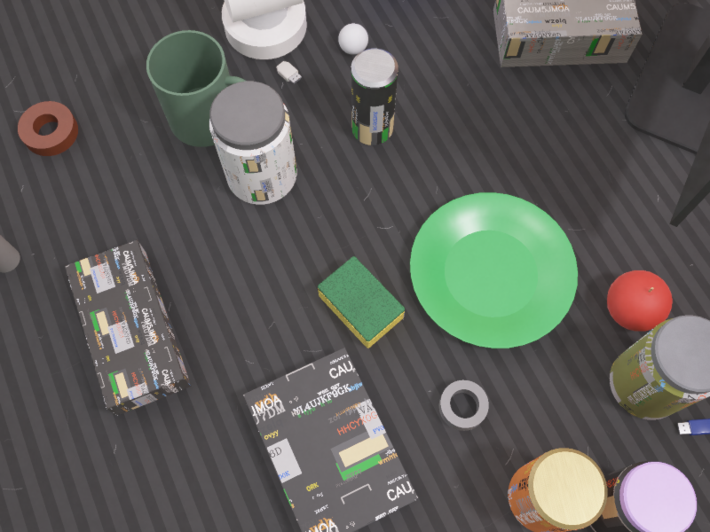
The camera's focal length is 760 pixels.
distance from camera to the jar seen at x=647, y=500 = 688 millimeters.
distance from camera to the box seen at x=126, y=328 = 839 millimeters.
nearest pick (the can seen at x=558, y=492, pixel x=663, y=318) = The can seen at x=558, y=492.
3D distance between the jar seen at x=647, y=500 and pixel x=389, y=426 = 275 millimeters.
